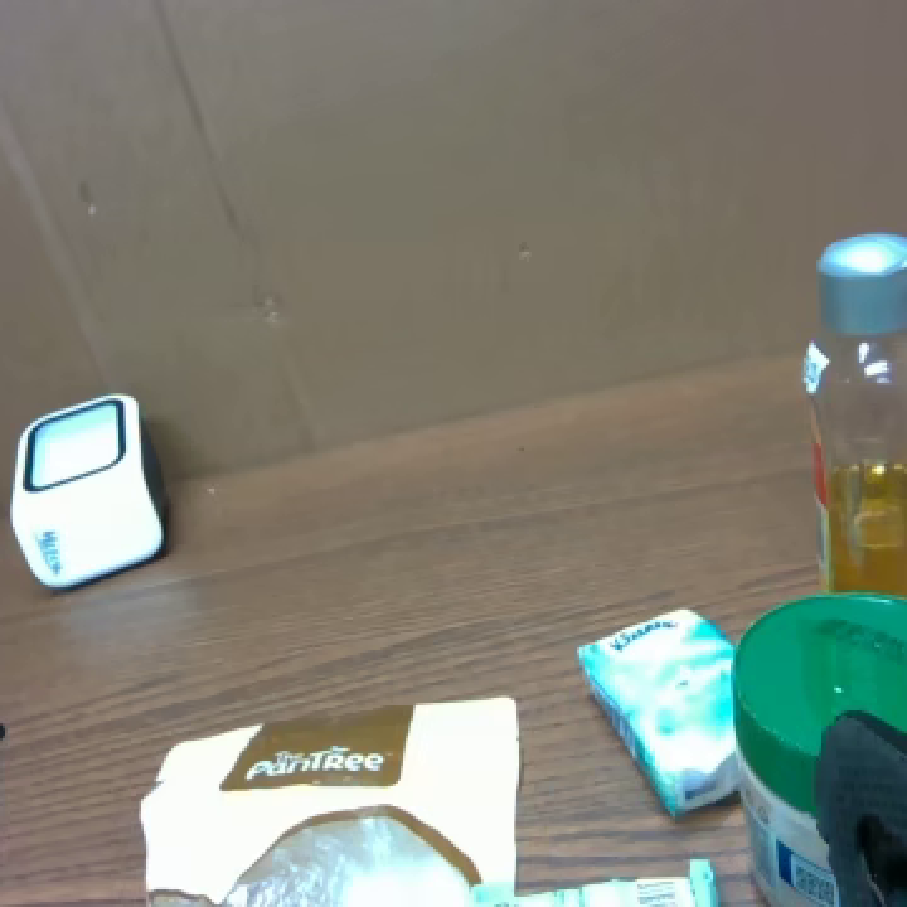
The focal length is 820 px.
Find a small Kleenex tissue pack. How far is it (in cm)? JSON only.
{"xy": [661, 666], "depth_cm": 31.1}
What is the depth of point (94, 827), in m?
0.351
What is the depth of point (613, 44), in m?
0.515
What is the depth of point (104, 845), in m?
0.340
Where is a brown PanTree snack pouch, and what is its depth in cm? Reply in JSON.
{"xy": [346, 810], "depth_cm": 28.7}
